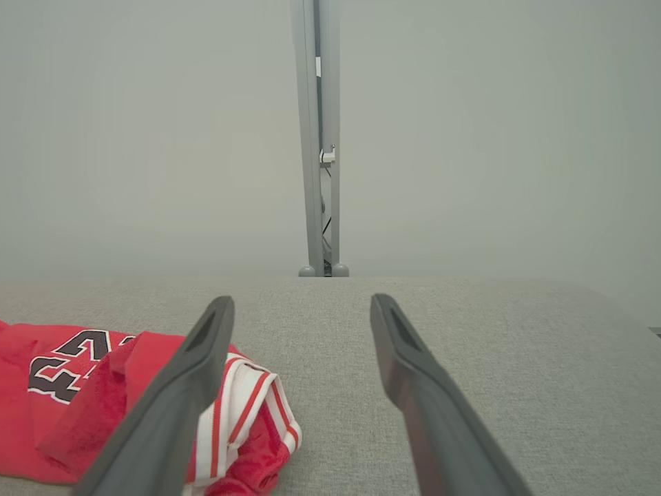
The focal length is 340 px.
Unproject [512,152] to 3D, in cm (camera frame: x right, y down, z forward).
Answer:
(33.5, -17.5, 67.5)

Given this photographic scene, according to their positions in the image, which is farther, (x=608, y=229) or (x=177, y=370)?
(x=608, y=229)

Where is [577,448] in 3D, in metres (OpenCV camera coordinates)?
(0.177, 0.143, 0.243)

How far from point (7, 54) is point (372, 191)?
0.746 meters

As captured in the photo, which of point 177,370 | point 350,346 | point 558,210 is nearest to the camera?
point 177,370

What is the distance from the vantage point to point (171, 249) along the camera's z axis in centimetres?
75.9

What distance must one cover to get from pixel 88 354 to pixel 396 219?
0.600 meters

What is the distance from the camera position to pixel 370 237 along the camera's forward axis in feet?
2.495

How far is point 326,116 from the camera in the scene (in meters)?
0.663

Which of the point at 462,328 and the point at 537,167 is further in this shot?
the point at 537,167

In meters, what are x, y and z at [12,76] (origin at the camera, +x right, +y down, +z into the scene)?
(-0.612, -0.334, 0.606)

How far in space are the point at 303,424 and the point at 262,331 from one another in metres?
0.127

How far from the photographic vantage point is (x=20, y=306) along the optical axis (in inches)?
16.19

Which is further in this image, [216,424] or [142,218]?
[142,218]

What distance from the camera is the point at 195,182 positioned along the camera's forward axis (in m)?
0.700

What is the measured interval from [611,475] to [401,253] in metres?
0.566

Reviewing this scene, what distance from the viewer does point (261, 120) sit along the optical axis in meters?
0.656

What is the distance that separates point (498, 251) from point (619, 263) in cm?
25.4

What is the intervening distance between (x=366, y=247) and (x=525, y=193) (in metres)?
0.324

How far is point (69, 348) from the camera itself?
11.49 inches

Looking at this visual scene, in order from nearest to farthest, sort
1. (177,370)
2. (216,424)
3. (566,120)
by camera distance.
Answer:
(177,370), (216,424), (566,120)

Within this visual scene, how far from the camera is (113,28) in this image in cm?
58.7

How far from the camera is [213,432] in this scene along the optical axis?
0.163 metres
